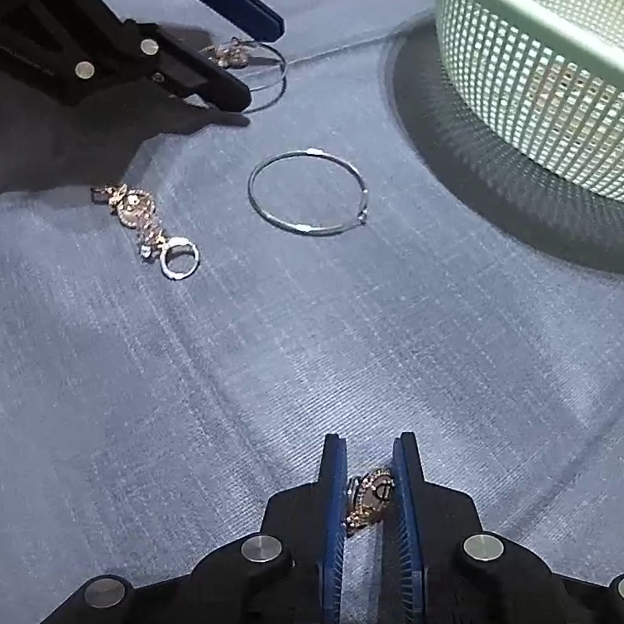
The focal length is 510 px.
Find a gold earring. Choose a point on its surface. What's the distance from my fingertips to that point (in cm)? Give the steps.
Where the fingertips would meet: pixel (363, 465), depth ≈ 12.9 cm
Gold earring: pixel (372, 493), depth ≈ 12.9 cm
Ahead = object depth - fingertip depth = 12.9 - 12.9 = 0.0 cm
Right of the fingertips ≈ 0.2 cm
Down from the fingertips ≈ 0.8 cm
Total distance = √(ahead² + right² + down²) = √(0.0² + 0.2² + 0.8²) = 0.8 cm
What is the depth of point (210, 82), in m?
0.174
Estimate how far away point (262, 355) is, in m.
0.146
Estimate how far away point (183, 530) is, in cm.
11.9
